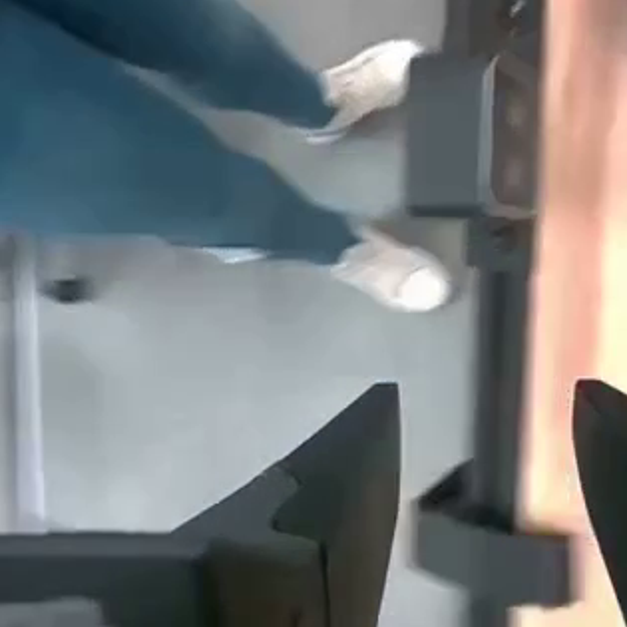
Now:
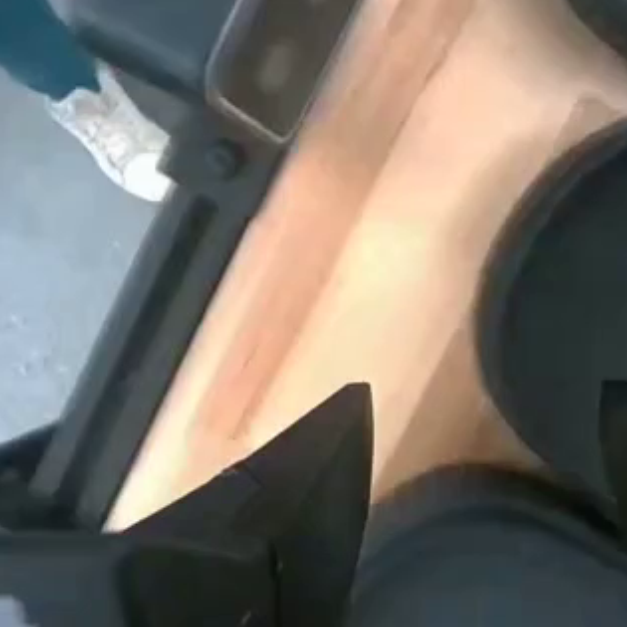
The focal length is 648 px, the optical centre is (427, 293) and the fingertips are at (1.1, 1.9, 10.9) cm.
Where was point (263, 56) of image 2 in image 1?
[504, 169]
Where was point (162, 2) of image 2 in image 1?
[444, 170]
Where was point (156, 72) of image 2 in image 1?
[455, 207]
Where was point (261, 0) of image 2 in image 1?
[493, 143]
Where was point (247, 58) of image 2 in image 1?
[498, 176]
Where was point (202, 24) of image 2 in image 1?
[467, 169]
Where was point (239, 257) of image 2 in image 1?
[533, 302]
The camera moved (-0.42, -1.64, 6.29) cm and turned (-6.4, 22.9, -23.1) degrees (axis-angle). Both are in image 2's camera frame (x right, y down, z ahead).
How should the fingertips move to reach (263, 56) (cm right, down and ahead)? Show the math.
Match in image 1: (504, 169)
Lens distortion: small
Corrected for the turn = (504, 169) rotated by (6.4, -22.9, 23.1) degrees = (306, 79)
Parallax in x = 306 − 263 = 43 px
Pixels from centre = 306 − 427 = -121 px
Depth = (focal length × move right − pixels from centre × move ahead) ÷ parallax = (648 × (-0.42) − (-121) × 6.29) ÷ 43 = (-272.16 − (-761.09)) ÷ 43 = 488.93 ÷ 43 = 11.4 cm
Right of the camera = (x − centre x) × depth ÷ focal length = (263 − 427) × 11.4 ÷ 648 = -2.9 cm
Down from the camera = (y − centre y) × depth ÷ focal length = (56 − 293) × 11.4 ÷ 648 = -4.2 cm
From the fingertips = (right, down, depth) − fingertips = (-2.9, -4.2, 11.4) − (1.1, 1.9, 10.9) = (-4.0, -6.1, 0.5) cm
Is that point where the fingertips would close? no
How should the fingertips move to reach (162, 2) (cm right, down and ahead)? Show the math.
Match in image 1: (444, 170)
Lens distortion: small
Corrected for the turn = (444, 170) rotated by (6.4, -22.9, 23.1) degrees = (246, 48)
Parallax in x = 246 − 162 = 84 px
Pixels from centre = 246 − 427 = -181 px
Depth = (focal length × move right − pixels from centre × move ahead) ÷ parallax = (648 × (-0.42) − (-181) × 6.29) ÷ 84 = (-272.16 − (-1138.49)) ÷ 84 = 866.33 ÷ 84 = 10.3 cm
Right of the camera = (x − centre x) × depth ÷ focal length = (162 − 427) × 10.3 ÷ 648 = -4.2 cm
Down from the camera = (y − centre y) × depth ÷ focal length = (2 − 293) × 10.3 ÷ 648 = -4.6 cm
From the fingertips = (right, down, depth) − fingertips = (-4.2, -4.6, 10.3) − (1.1, 1.9, 10.9) = (-5.3, -6.5, -0.6) cm
Is that point where the fingertips would close? no
